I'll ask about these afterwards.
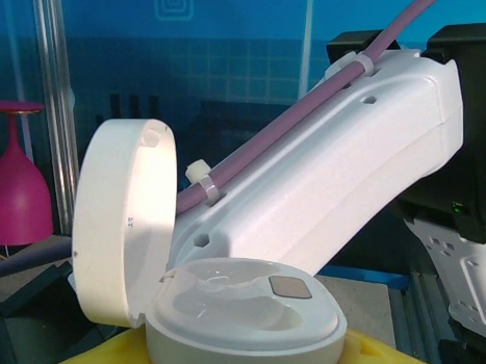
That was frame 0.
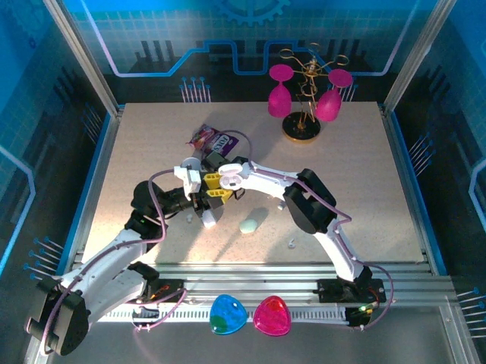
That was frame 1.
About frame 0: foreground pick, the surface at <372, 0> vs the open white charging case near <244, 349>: The open white charging case near <244, 349>.
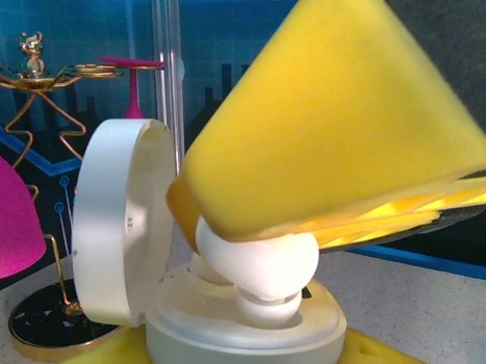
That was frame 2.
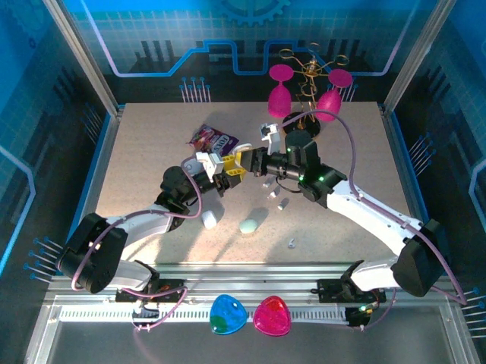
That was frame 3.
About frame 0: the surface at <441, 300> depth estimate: 65.5 cm.
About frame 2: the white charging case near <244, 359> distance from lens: 6.0 cm.
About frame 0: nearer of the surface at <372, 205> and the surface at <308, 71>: The surface at <372, 205>.
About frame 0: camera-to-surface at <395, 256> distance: 75.3 cm.
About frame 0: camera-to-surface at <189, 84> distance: 77.7 cm.
